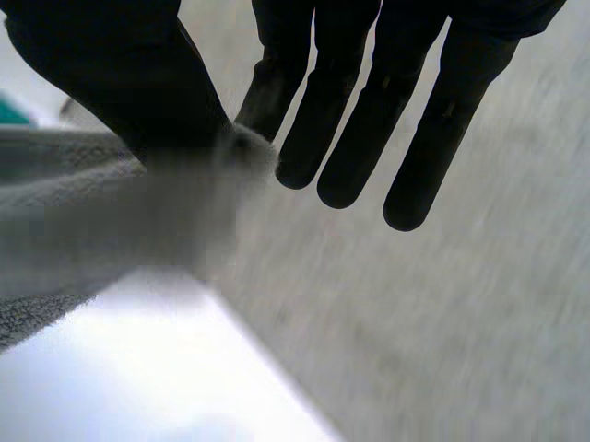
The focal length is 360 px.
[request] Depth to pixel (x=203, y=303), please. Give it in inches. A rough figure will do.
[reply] 27in
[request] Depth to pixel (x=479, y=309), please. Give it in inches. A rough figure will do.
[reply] 22in
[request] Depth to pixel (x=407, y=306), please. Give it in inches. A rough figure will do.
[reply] 24in
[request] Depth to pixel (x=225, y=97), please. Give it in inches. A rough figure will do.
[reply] 30in
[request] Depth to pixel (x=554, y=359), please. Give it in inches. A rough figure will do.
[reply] 20in
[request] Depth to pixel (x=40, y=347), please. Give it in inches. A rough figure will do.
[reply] 21in
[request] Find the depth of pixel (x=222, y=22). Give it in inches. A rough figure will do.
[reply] 31in
